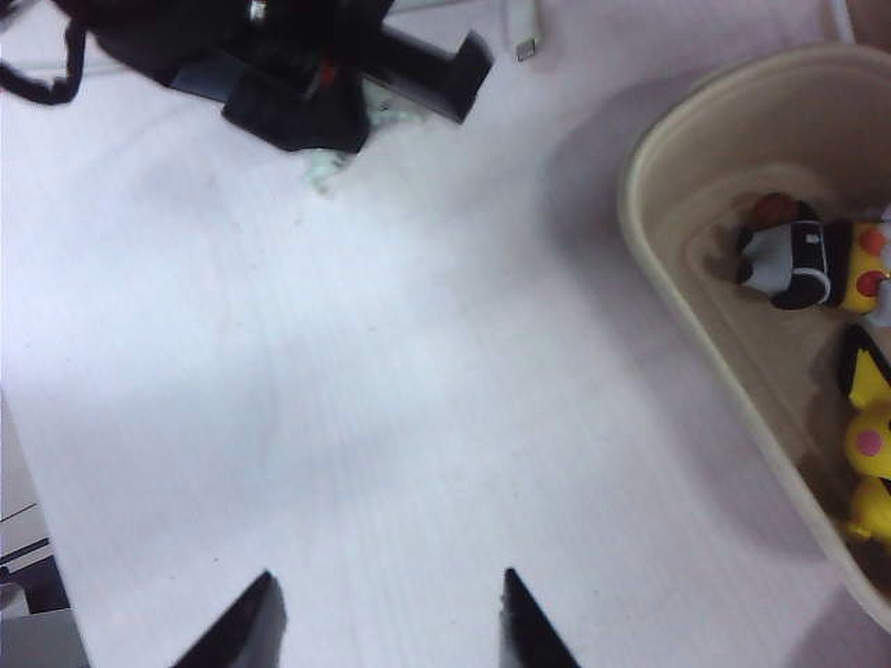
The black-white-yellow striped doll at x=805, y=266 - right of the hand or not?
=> yes
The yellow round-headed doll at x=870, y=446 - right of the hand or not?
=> yes
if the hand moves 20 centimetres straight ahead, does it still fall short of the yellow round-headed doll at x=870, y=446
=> no
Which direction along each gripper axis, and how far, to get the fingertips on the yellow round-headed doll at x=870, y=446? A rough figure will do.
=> right by 6 inches, then down by 2 inches, then forward by 4 inches
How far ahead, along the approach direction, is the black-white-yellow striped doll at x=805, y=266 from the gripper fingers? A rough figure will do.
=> approx. 5 inches
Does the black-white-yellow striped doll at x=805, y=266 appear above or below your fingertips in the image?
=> above
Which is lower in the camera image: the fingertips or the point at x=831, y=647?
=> the point at x=831, y=647
